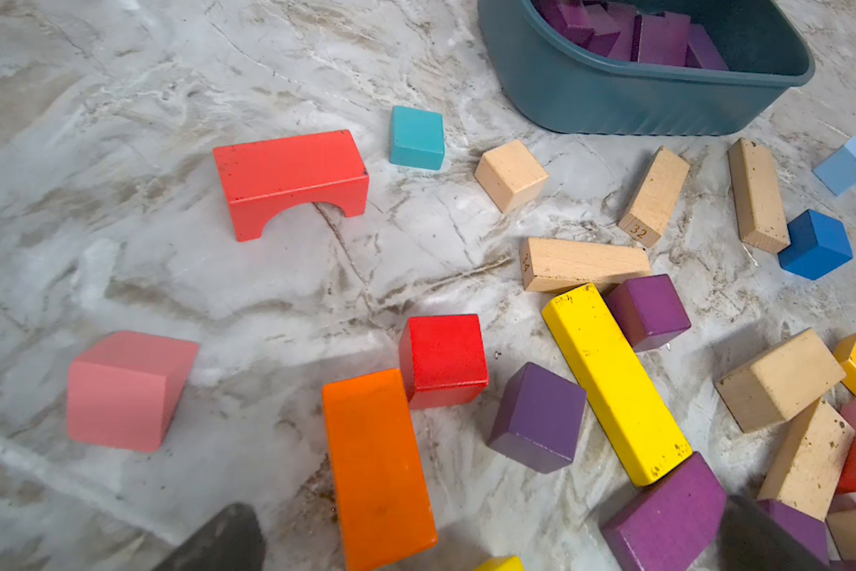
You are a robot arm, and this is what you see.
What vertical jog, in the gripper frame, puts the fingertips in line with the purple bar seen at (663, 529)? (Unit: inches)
Down 3.6 inches
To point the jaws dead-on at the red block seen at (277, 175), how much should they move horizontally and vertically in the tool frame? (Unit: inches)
Left 3.5 inches, then up 1.2 inches
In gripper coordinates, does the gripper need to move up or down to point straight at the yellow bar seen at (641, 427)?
Down
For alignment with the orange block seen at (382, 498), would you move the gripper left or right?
Left
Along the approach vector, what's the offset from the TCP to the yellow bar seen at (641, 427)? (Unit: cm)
Roughly 9.2 centimetres
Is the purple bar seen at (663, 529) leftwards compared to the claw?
No
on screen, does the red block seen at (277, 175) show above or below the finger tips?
Above
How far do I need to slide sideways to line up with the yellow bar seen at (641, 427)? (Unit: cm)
Right 6.8 centimetres
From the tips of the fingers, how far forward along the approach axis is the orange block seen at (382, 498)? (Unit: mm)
Roughly 38 millimetres
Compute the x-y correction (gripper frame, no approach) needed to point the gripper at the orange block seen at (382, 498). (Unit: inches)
Left 1.4 inches, then down 1.7 inches
